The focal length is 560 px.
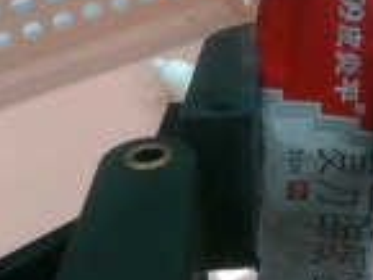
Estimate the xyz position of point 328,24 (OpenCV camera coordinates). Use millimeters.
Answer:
(21, -18, 82)

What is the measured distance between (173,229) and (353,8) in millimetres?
42

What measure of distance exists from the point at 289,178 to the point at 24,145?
0.642 ft

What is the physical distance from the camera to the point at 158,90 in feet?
0.936

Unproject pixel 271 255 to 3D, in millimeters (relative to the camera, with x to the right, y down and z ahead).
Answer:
(16, 22, 107)

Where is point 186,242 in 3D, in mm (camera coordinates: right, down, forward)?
(0, 11, 63)

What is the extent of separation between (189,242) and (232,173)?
0.063 feet

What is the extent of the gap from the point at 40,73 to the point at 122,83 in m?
0.043

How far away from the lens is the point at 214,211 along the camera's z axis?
85 mm

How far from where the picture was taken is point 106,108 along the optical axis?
0.925 ft

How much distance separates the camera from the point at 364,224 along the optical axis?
0.100 metres

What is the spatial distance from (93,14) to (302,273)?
22.1 cm

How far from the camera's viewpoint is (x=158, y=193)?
0.235ft

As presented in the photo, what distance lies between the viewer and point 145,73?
294 mm

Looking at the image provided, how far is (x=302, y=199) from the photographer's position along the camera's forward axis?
0.335 feet

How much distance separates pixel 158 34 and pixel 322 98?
0.743 ft

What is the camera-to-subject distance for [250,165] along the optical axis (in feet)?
0.264

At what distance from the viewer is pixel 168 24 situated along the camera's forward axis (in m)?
0.313
